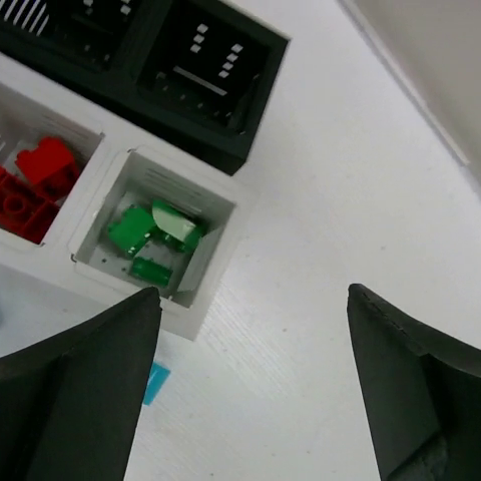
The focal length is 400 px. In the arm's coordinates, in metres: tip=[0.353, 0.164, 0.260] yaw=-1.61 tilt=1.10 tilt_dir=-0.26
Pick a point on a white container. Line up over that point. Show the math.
White container: pixel (1, 105)
Going straight down, the gripper lands at: (194, 303)
Offset right in the picture ≈ -0.122 m
Offset up in the picture ≈ 0.127 m
Picture right, in the arm's axes = (cos(yaw), sin(yaw)) = (cos(-1.61), sin(-1.61)) = (-0.039, -0.999)
Picture up, in the arm's axes = (-sin(yaw), cos(yaw)) = (0.999, -0.039)
Move = offset right * picture right + offset up * picture up = -0.122 * (-0.039, -0.999) + 0.127 * (0.999, -0.039) = (0.132, 0.117) m
Goal = tip + move = (0.353, 0.164) + (0.132, 0.117) = (0.485, 0.281) m
Length of the move = sqrt(0.132^2 + 0.117^2) = 0.176 m
Already lined up (within 0.02 m)? 0.176 >= 0.02, so no
